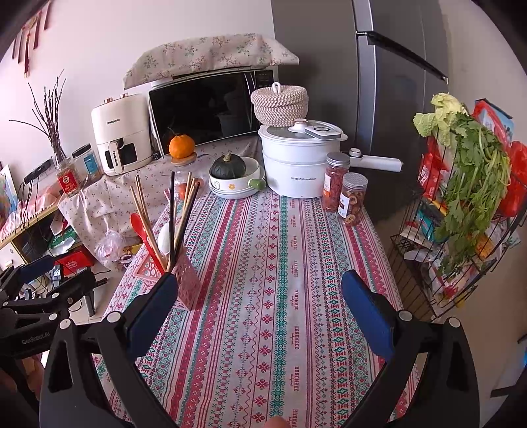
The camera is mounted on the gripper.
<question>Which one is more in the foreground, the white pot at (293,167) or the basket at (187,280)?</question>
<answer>the basket</answer>
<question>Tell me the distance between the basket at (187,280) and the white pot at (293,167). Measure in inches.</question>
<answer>roughly 13.9 inches</answer>
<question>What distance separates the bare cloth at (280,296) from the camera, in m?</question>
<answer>roughly 0.344 metres</answer>
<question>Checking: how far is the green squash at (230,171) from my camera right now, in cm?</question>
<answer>roughly 55.2 centimetres</answer>
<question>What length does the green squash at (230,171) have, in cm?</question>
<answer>roughly 10.6 centimetres</answer>
